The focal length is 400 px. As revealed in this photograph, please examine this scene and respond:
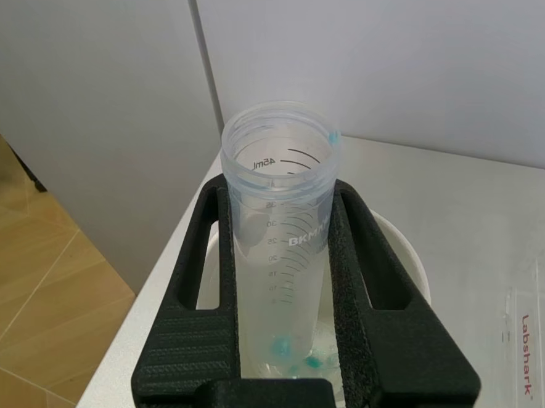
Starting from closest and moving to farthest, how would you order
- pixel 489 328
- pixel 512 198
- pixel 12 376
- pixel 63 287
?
pixel 489 328 < pixel 512 198 < pixel 12 376 < pixel 63 287

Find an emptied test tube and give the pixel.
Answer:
(279, 228)

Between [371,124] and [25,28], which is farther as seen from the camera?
[25,28]

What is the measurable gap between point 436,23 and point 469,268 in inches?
5.56

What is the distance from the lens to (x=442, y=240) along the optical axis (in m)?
0.258

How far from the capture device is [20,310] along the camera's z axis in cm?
111.3

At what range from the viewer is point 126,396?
0.222 m

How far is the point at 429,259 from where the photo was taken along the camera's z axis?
25.7 centimetres

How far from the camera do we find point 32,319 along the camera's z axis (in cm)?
109.2

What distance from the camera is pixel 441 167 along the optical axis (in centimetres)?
28.9

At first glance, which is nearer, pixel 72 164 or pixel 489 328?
pixel 489 328

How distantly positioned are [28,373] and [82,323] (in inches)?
6.90

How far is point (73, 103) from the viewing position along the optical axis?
1.498 ft

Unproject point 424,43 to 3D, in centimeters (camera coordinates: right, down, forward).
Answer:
(8.9, -9.5, 23.8)

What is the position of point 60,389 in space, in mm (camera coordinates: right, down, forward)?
(-536, 472, 967)

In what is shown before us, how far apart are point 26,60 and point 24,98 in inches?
3.56

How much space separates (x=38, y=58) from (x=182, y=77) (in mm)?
202

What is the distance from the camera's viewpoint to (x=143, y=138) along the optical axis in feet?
1.466
